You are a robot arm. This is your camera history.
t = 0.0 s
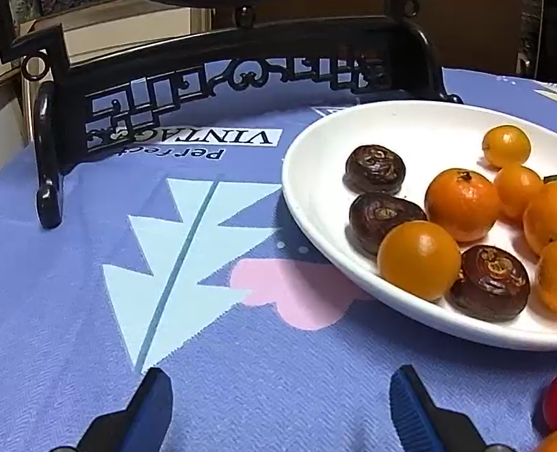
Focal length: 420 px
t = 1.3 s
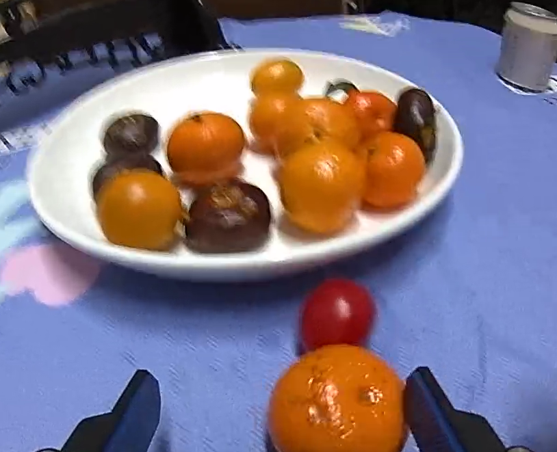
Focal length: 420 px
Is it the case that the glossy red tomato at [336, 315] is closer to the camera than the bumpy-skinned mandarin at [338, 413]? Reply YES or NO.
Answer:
NO
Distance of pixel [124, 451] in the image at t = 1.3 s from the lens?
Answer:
8.4 centimetres
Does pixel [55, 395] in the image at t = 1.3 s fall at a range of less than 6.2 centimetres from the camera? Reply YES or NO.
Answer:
NO
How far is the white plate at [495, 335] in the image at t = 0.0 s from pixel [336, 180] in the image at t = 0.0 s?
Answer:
15.7 centimetres
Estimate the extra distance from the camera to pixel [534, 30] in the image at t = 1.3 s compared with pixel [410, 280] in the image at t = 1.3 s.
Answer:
15.4 centimetres
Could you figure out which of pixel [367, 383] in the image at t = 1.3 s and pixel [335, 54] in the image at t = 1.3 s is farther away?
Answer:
pixel [335, 54] in the image at t = 1.3 s
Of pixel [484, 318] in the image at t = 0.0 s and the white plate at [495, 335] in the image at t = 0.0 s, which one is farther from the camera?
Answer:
pixel [484, 318] in the image at t = 0.0 s
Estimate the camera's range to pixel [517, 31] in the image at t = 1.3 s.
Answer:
35.4 centimetres
